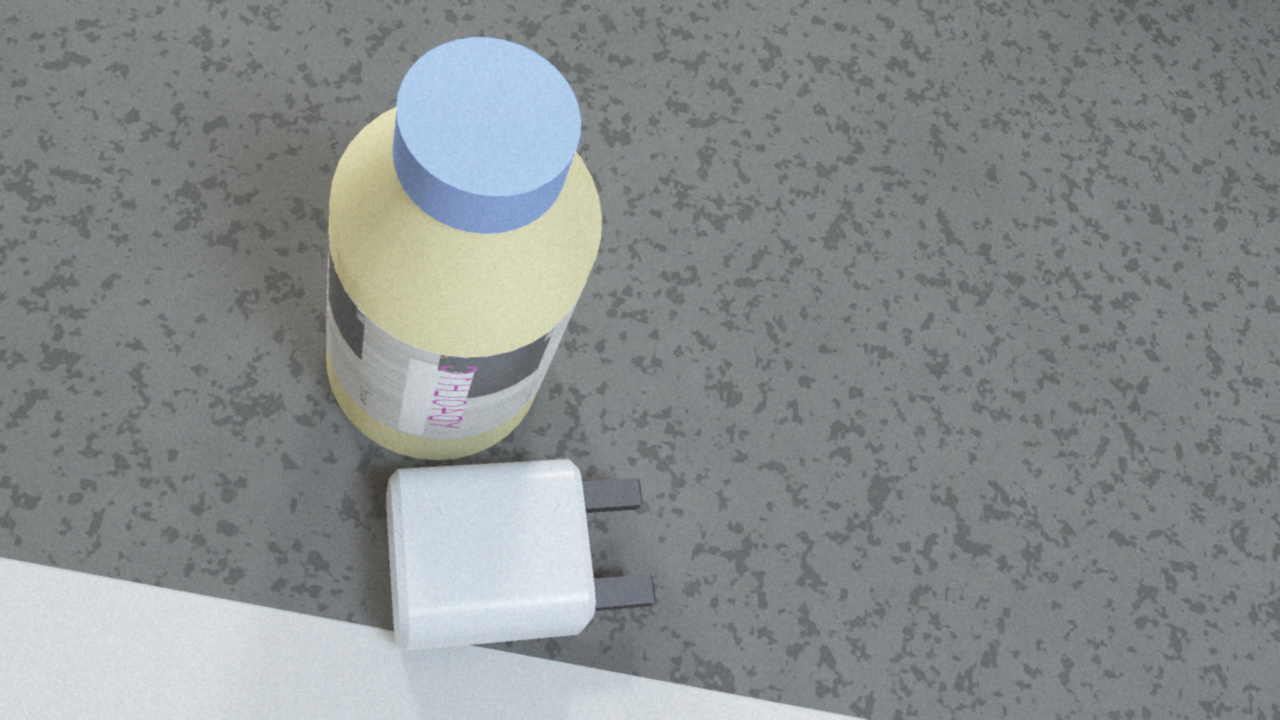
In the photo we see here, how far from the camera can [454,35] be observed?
0.342 meters

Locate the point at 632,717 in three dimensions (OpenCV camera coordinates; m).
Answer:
(-0.002, 0.079, 0.286)

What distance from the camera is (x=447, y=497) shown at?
271mm

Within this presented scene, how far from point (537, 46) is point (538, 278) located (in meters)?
0.136

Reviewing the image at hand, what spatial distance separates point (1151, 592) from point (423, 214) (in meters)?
0.214

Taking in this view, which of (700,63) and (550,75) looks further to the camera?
(700,63)

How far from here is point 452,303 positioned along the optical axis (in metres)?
0.227

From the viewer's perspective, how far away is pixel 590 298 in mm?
322

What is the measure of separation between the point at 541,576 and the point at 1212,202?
0.235 m

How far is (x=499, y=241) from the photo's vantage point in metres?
0.220

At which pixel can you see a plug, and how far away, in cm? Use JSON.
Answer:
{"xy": [501, 552], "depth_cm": 27.0}

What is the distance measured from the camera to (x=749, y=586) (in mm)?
303

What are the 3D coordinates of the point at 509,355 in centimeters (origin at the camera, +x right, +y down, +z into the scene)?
(-2.5, -0.1, 24.5)

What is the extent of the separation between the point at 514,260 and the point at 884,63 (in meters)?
0.186

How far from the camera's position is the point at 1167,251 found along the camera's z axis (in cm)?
36.9

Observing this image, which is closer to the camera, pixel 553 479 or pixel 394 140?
pixel 394 140

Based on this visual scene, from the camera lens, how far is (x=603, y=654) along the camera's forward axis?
289 millimetres

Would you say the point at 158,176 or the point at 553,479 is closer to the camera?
the point at 553,479
